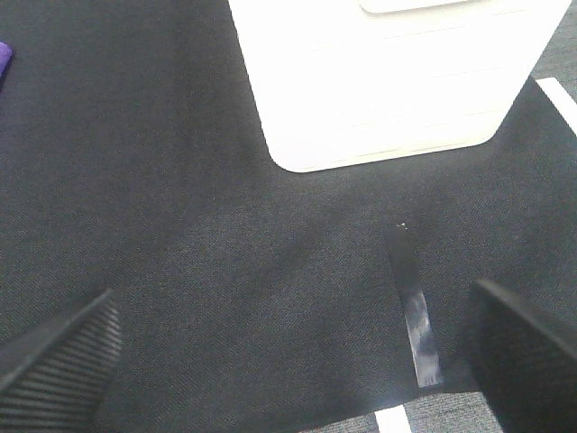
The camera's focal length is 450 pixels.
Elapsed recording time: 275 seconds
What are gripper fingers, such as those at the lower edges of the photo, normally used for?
Grasping and holding objects

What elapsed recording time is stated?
275 seconds

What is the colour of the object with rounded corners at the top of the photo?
White

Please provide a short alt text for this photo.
A gripper's view of a pale, round-cornered object resting on a dark cloth-like surface.

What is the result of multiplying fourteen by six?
84

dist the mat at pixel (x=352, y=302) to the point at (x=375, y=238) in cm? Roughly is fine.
6

